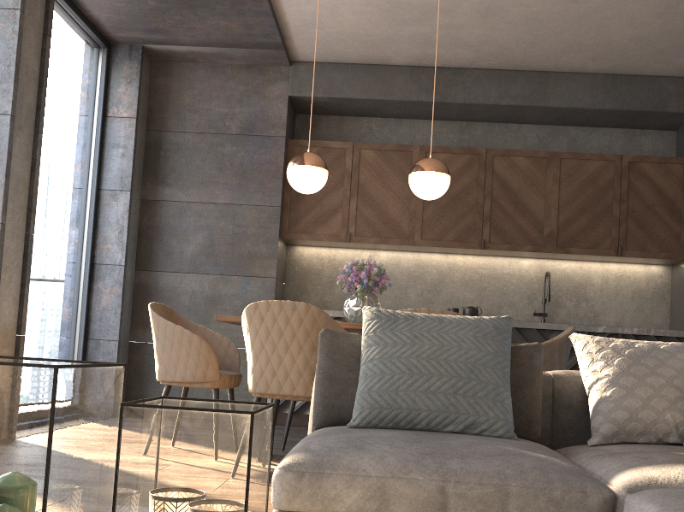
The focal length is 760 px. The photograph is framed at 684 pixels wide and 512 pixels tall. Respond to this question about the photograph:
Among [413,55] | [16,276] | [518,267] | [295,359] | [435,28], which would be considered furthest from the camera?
[518,267]

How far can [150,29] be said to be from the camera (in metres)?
5.97

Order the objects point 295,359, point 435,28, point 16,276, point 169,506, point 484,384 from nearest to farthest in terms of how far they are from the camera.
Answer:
point 169,506, point 484,384, point 295,359, point 16,276, point 435,28

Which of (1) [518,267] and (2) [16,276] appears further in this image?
(1) [518,267]

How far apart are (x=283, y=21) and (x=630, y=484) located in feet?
15.5

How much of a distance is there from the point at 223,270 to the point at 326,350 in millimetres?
3834

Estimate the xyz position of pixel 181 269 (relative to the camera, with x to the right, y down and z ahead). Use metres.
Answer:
(-1.35, 0.12, 6.35)

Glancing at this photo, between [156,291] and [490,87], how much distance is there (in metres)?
3.27

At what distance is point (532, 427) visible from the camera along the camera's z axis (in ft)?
8.27

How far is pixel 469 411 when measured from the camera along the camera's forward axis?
2.30m

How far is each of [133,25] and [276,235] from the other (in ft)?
6.37

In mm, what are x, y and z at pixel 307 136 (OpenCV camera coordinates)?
(-309, -1079, 6937)

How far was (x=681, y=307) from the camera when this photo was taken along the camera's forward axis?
628 centimetres

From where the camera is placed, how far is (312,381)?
11.3 ft

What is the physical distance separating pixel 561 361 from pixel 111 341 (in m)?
3.61

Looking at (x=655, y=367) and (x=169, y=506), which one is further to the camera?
(x=655, y=367)

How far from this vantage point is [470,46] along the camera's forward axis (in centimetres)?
600

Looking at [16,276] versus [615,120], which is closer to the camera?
[16,276]

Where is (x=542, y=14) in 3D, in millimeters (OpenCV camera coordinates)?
(1397, -1683, 5377)

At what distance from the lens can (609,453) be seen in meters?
2.18

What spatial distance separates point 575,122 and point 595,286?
1.45 m

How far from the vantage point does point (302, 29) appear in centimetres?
590

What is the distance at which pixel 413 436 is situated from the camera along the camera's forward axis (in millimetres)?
2147
